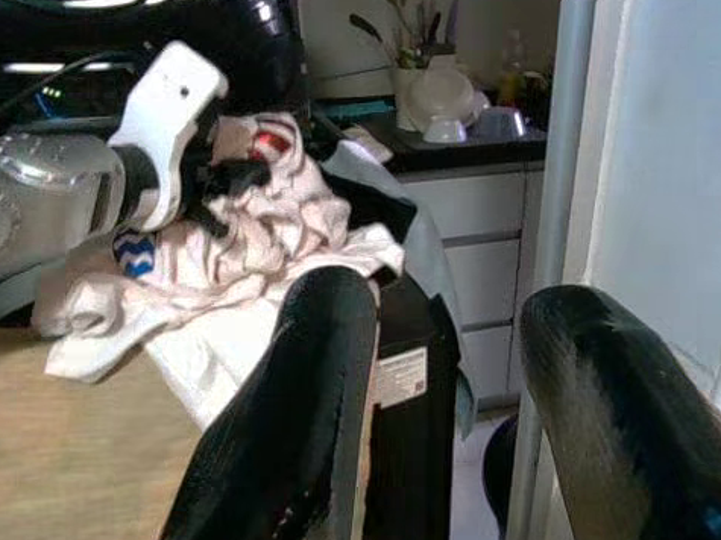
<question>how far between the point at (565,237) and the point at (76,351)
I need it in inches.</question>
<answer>around 14.9 inches</answer>
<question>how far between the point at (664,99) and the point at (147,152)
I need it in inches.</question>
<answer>around 13.3 inches</answer>
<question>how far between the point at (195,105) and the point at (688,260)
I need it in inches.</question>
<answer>around 12.8 inches</answer>
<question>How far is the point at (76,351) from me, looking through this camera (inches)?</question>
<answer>around 17.9 inches</answer>
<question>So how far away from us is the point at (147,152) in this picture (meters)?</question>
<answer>around 0.415 meters</answer>
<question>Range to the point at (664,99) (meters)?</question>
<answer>around 0.370 meters</answer>
